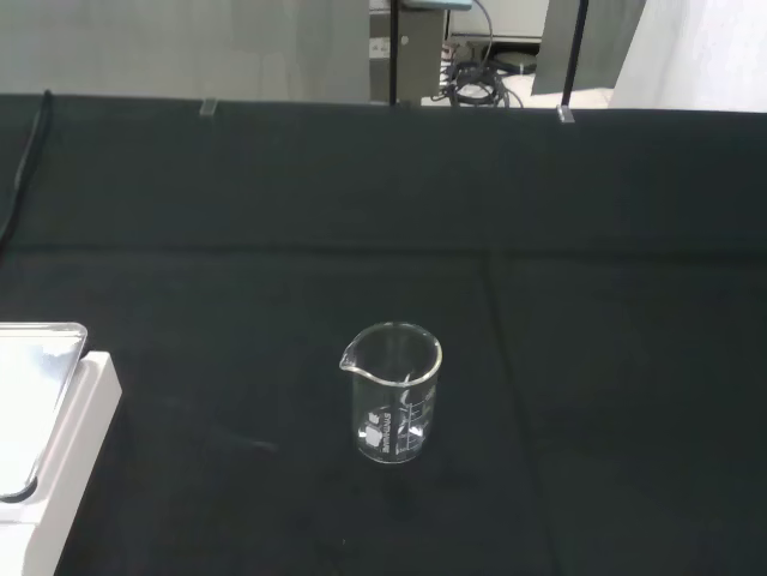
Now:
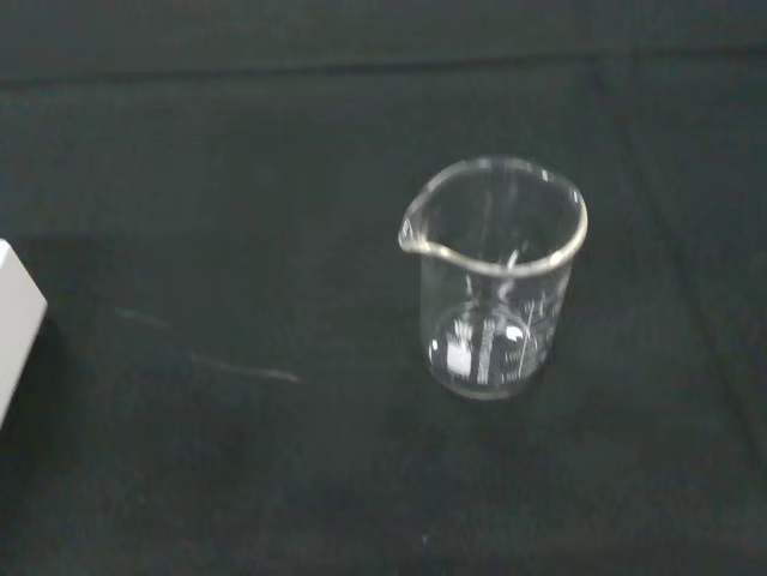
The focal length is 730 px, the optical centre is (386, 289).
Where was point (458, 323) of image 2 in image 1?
[371, 414]
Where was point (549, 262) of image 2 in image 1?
[422, 379]
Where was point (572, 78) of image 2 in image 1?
[468, 265]
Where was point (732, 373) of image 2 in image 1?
[536, 457]
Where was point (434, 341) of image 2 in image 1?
[359, 427]
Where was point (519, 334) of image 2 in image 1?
[407, 423]
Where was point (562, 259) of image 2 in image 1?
[428, 377]
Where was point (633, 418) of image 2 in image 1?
[474, 479]
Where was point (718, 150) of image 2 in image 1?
[553, 319]
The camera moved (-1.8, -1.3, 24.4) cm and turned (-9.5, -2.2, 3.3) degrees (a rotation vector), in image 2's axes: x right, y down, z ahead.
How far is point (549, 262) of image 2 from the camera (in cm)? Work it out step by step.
In image 1: (422, 379)
Lens distortion: small
With the camera's turn undone = (422, 379) rotated by (9.5, 2.2, -3.3) degrees = (452, 255)
Disparity in x = 452 - 549 = -97 px
Pixels from centre = 452 - 386 = 66 px
Depth = (focal length · move right - pixels from centre · move ahead) / disparity = (730 · (-1.8) - 66 · 24.4) / (-97) = (-1314 - 1610.4) / (-97) = -2924.4 / (-97) = 30.1 cm
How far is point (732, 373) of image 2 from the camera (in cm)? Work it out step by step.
In image 1: (536, 457)
Lens distortion: small
With the camera's turn undone = (536, 457) rotated by (9.5, 2.2, -3.3) degrees = (568, 325)
Disparity in x = 568 - 732 = -164 px
Pixels from centre = 568 - 386 = 182 px
Depth = (focal length · move right - pixels from centre · move ahead) / disparity = (730 · (-1.8) - 182 · 24.4) / (-164) = (-1314 - 4440.8) / (-164) = -5754.8 / (-164) = 35.1 cm
